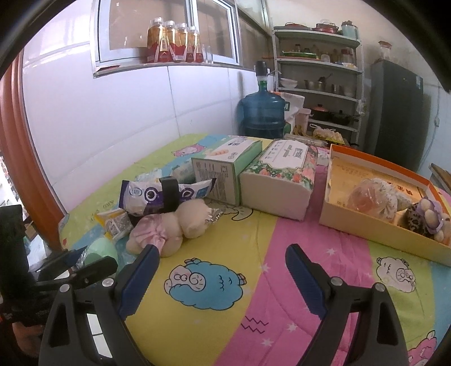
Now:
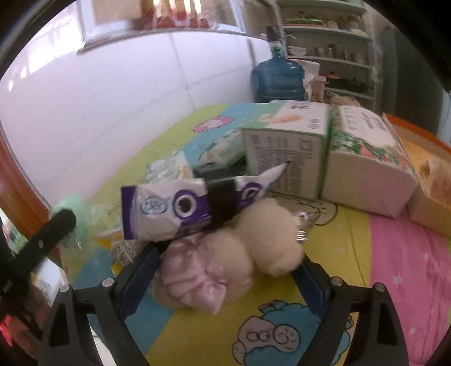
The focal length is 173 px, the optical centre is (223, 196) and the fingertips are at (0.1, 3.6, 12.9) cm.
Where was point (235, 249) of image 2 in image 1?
[172, 221]
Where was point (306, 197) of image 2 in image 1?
[230, 203]
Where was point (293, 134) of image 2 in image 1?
[217, 162]
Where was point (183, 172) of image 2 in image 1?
[156, 180]
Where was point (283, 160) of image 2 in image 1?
[212, 177]
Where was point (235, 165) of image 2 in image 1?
[190, 181]
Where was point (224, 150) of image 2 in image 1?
[183, 171]
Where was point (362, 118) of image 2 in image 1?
[285, 149]
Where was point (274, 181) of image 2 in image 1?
[202, 189]
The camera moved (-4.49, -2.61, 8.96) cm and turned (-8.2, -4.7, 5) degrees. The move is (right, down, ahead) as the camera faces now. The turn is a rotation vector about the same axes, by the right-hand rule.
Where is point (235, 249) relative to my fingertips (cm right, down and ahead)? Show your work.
Match in image 1: (172, 221)
Lens distortion: small
Without the rotation = (172, 221) rotated by (8.2, 4.7, -5) degrees = (189, 199)
Parallax in y = 199 − 249 = -50 px
Pixels from centre = 199 − 196 = 3 px
Depth = (focal length × move down − pixels from centre × move ahead) / parallax = (173 × (-2.61) − 3 × 8.96) / (-50) = (-451.53 − 26.88) / (-50) = -478.41 / (-50) = 9.6 cm
Right of the camera = (x − centre x) × depth / focal length = (235 − 223) × 9.6 / 173 = 0.7 cm
Down from the camera = (y − centre y) × depth / focal length = (249 − 196) × 9.6 / 173 = 2.9 cm
From the fingertips = (right, down, depth) − fingertips = (0.7, 2.9, 9.6) − (0.1, 3.6, 12.9) = (0.6, -0.7, -3.3) cm
Between the fingers? maybe
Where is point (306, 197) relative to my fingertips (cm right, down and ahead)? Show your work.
Match in image 1: (230, 203)
Lens distortion: too large to triangulate
Estimated depth ≈ 14.1 cm
Right of the camera ≈ 7.3 cm
Down from the camera ≈ 0.1 cm
From the fingertips = (right, down, depth) − fingertips = (7.3, 0.1, 14.1) − (0.1, 3.6, 12.9) = (7.2, -3.5, 1.2) cm
Between the fingers? no
